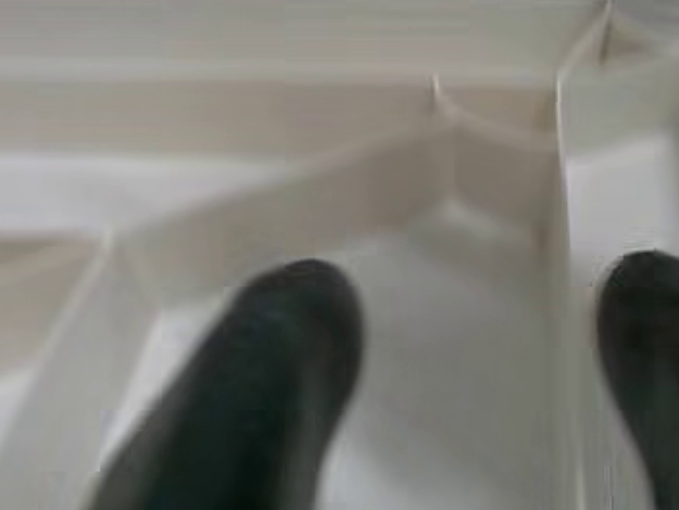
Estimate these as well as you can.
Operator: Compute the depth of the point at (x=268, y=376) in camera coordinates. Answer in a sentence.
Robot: From the lens, the point at (x=268, y=376) is about 7.1cm away.
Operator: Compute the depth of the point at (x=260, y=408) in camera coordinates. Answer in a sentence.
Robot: From the lens, the point at (x=260, y=408) is about 6.8cm away.
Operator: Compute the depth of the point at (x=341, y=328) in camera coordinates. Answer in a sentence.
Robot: From the lens, the point at (x=341, y=328) is about 9.0cm away.
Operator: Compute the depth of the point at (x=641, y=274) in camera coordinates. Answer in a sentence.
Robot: From the lens, the point at (x=641, y=274) is about 8.8cm away.
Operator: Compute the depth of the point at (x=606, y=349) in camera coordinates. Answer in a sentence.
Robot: From the lens, the point at (x=606, y=349) is about 9.4cm away.
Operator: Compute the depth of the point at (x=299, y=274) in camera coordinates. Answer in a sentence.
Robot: From the lens, the point at (x=299, y=274) is about 9.5cm away.
